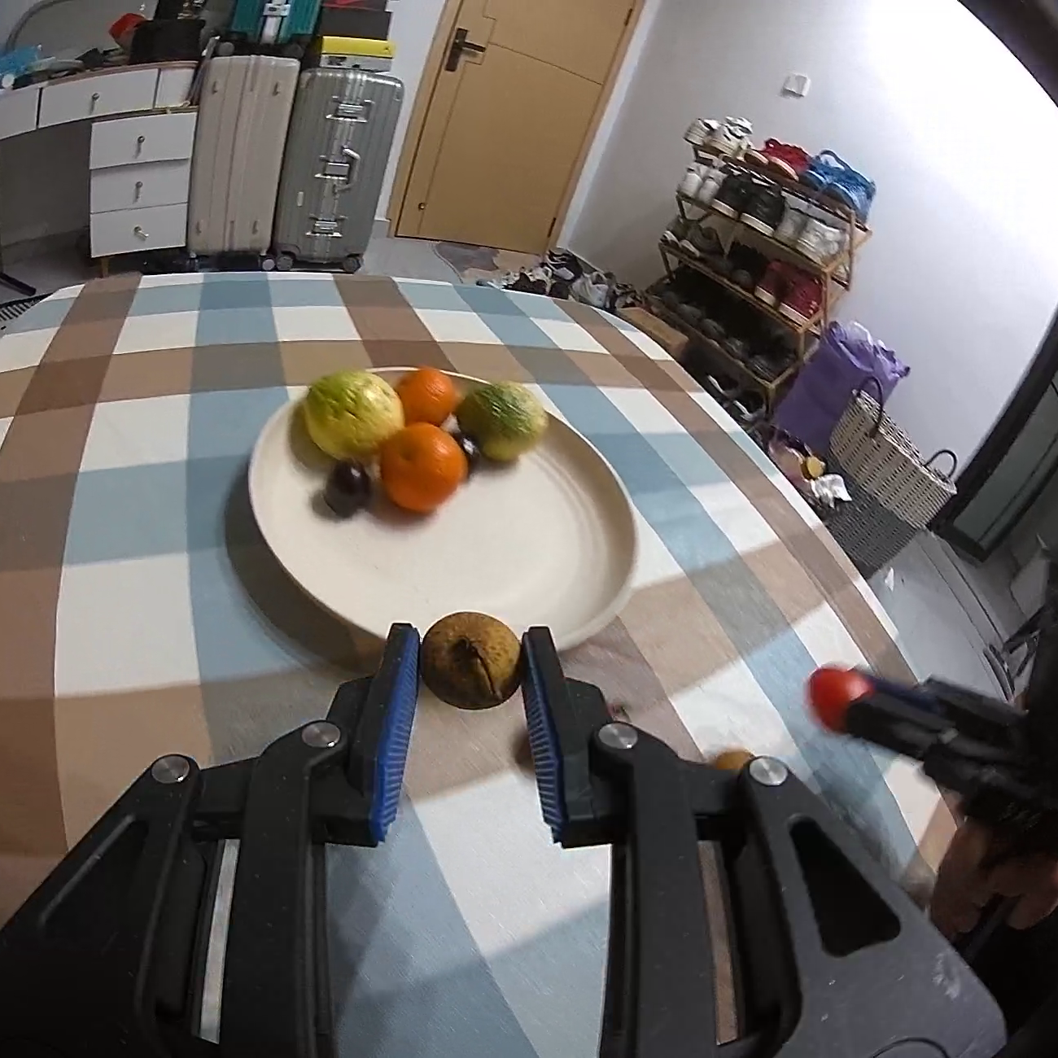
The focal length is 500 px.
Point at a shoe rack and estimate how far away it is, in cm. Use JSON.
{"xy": [771, 247], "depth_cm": 128.4}
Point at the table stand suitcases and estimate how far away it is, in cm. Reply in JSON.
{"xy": [337, 172], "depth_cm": 130.8}
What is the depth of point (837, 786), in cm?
19.3
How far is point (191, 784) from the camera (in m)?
0.068
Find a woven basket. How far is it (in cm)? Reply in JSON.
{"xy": [890, 465], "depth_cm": 79.1}
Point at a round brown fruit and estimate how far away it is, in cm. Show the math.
Location: (471, 672)
Opposite edges: (471, 611), (471, 710)
Span in the image = 710 - 611 = 99 px
True span ≈ 2.5 cm
Distance = focal length · true span / span in the image = 500 · 2.5 / 99 = 12.6 cm
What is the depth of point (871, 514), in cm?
86.9
